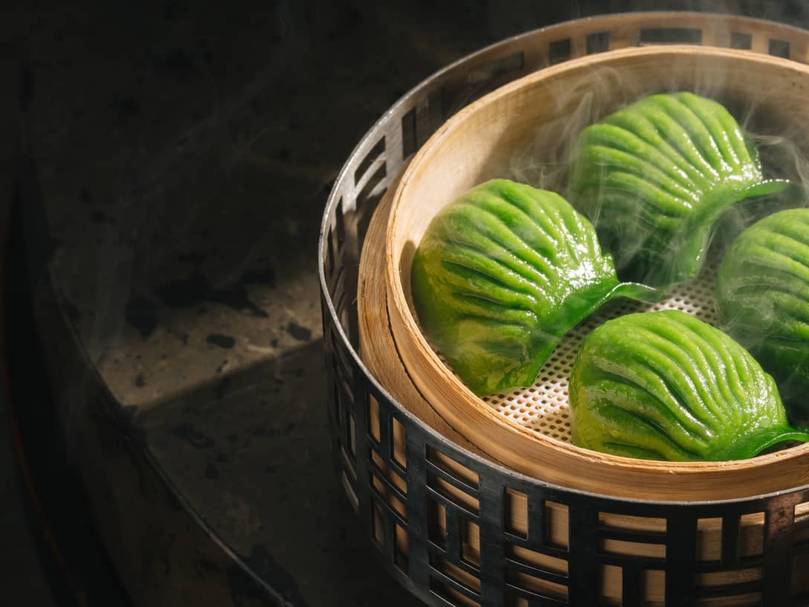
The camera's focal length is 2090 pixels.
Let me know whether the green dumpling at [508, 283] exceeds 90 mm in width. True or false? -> false
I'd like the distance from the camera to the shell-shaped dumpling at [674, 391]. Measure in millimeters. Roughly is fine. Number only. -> 515
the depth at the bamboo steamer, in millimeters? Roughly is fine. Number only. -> 597
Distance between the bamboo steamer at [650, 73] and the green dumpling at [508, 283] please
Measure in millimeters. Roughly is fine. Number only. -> 88
